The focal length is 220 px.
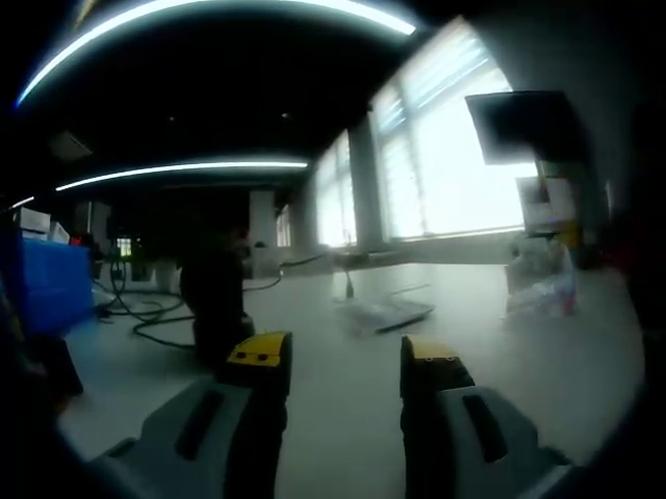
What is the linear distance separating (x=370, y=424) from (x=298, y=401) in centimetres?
8.4

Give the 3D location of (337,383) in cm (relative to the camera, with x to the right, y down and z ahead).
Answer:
(-0.1, 15.5, 22.1)

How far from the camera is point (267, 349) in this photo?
95mm

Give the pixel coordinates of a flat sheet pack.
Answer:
(385, 313)

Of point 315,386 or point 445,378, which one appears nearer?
point 445,378

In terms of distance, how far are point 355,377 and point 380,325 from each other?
178mm

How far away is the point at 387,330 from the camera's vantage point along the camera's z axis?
14.91 inches

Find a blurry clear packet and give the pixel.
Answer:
(541, 279)

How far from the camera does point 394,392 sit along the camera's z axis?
0.18 metres

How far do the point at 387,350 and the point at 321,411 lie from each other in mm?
158

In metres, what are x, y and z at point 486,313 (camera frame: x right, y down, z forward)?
(0.287, 0.125, 0.343)

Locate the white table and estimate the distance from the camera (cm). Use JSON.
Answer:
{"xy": [343, 416], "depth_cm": 15.6}

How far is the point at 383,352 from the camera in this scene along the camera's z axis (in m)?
0.29

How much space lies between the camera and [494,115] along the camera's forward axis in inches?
25.34

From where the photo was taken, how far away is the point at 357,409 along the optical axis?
16.5cm

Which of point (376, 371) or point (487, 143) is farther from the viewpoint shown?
point (487, 143)

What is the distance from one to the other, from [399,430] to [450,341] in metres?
0.19

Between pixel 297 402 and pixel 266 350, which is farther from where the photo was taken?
pixel 297 402

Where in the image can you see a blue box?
(47, 286)

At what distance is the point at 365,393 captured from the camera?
0.19 m

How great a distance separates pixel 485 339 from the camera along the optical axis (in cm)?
24.3

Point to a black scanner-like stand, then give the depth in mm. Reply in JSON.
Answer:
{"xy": [213, 296], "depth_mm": 234}
